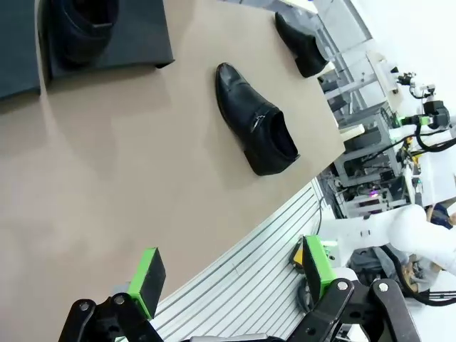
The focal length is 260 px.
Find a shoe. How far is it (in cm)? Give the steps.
Pixel: (254, 119)
Endpoints: (230, 129), (273, 105)
Span in the image = sqrt((273 - 230)^2 + (129 - 105)^2) = 49 px
Physical span ≈ 10.4 cm
Depth = focal length * physical span / span in the image = 260 * 10.4 / 49 = 55.2 cm
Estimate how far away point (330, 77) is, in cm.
312.3
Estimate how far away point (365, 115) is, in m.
2.43
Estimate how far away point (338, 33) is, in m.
3.26
